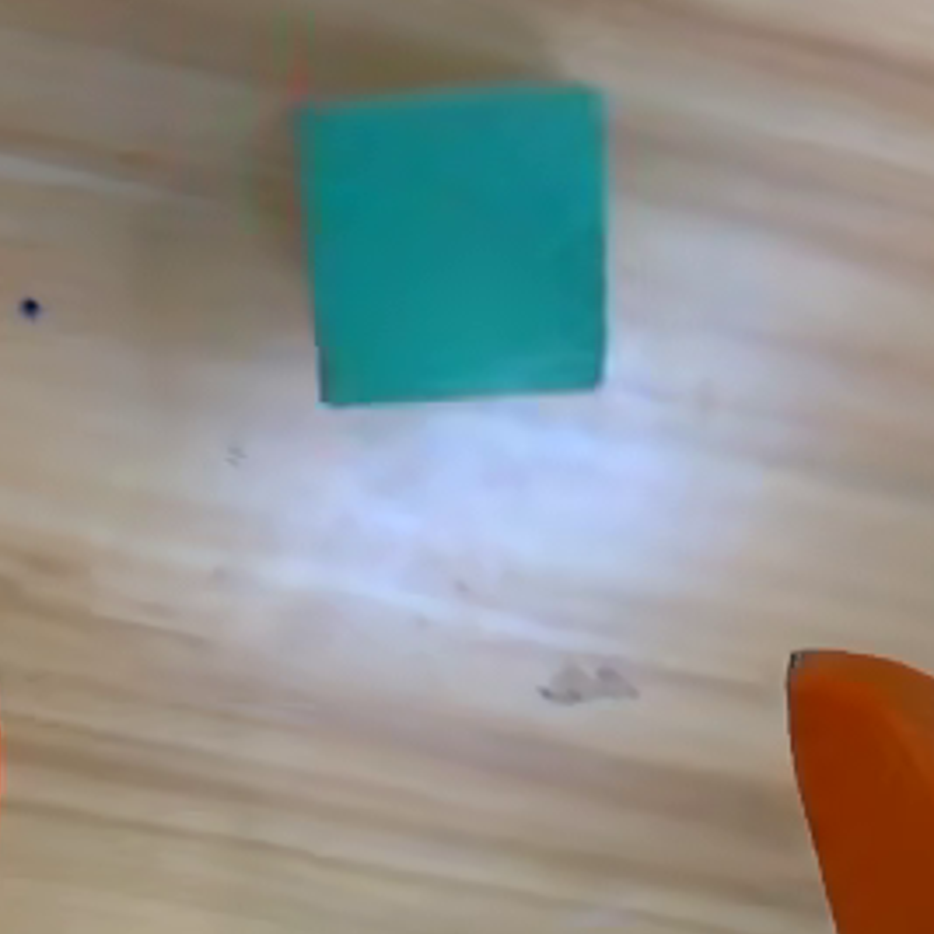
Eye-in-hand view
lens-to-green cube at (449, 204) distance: 7 inches
